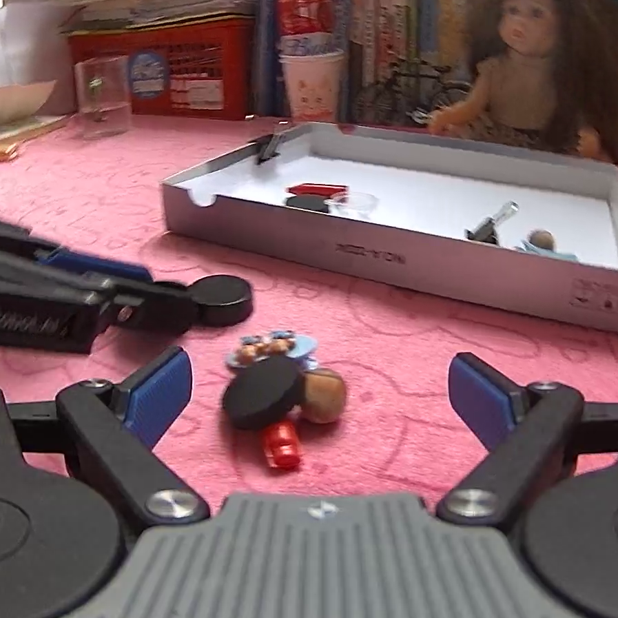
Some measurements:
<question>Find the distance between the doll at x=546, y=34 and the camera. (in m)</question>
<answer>0.456</answer>
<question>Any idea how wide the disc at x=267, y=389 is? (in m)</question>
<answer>0.033</answer>
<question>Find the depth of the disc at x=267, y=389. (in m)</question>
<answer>0.177</answer>
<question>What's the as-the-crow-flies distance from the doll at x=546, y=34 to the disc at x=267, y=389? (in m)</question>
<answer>0.449</answer>
